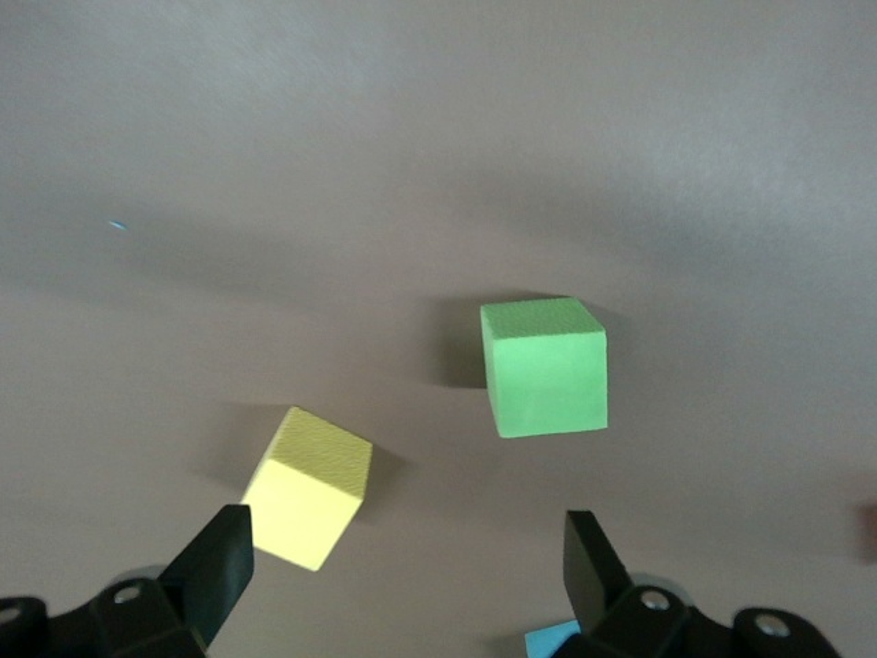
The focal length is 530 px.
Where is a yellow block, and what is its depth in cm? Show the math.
Position in the image: (306, 487)
Edge pixels: (274, 555), (338, 428)
Size in pixels = √((338 − 274)² + (555 − 428)²) = 142 px
Real size ≈ 8.5 cm
Depth = focal length × real size / size in pixels = 530 × 8.5 / 142 = 31.7 cm
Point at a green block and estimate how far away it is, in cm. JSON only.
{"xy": [544, 366], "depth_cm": 27.7}
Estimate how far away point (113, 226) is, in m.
0.302
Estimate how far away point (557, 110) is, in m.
0.286
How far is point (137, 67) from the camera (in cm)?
27.2
